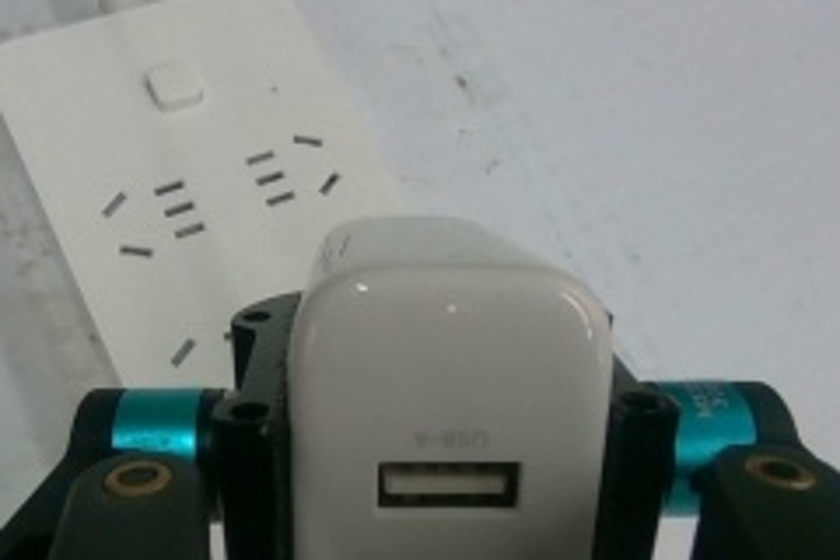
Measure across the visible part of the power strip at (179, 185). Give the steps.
Real size ≈ 8.5 cm
Opposite edges: (61, 238), (352, 109)
Size in pixels = √((352 − 61)² + (238 − 109)²) = 318 px
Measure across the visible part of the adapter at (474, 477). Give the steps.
Real size ≈ 3.3 cm
Opposite edges: (295, 477), (600, 477)
Size in pixels = 600 − 295 = 305 px
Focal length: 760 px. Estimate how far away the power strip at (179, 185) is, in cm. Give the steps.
Distance = focal length × real size / size in pixels = 760 × 8.5 / 318 = 20.3 cm
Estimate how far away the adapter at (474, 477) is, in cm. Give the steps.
Distance = focal length × real size / size in pixels = 760 × 3.3 / 305 = 8.2 cm
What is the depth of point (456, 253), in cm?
8.4
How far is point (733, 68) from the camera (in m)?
0.28
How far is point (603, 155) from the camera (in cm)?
26.1
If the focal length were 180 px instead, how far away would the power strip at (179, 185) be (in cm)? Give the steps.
Distance = focal length × real size / size in pixels = 180 × 8.5 / 318 = 4.8 cm
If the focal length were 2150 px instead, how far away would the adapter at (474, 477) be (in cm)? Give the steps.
Distance = focal length × real size / size in pixels = 2150 × 3.3 / 305 = 23.3 cm
